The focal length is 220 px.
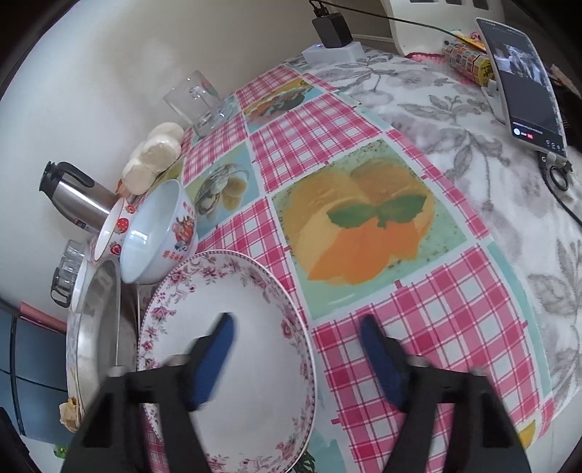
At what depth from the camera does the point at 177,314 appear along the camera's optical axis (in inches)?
7.17

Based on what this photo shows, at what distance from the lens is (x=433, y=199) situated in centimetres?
12.9

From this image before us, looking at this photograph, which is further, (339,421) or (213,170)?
(213,170)

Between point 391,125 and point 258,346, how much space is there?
0.717 ft

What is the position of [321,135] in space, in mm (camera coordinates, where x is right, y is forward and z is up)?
(27, 204, 124)

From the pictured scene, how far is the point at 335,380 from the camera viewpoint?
116 mm

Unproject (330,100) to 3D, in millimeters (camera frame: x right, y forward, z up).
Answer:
(43, 223, 191)

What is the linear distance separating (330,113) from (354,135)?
0.057 m

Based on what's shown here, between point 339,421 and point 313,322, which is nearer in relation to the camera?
point 339,421

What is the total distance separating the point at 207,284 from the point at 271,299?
67 mm

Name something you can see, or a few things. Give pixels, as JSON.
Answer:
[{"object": "phone", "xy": [524, 84]}]

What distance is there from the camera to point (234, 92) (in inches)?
15.75

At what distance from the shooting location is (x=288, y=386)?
0.121 m

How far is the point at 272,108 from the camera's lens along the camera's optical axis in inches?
10.67

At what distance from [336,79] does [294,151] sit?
0.531 ft

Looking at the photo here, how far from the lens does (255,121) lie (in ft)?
0.890

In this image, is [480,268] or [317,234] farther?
[317,234]

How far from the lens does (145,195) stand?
37.4 centimetres
